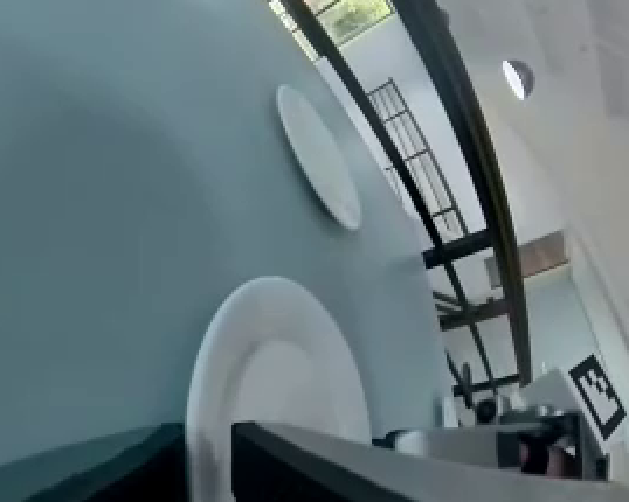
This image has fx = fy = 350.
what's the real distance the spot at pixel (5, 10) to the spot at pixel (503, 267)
144.1 cm

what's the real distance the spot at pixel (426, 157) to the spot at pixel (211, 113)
655.7 cm

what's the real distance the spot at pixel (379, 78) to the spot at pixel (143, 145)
874.2 cm

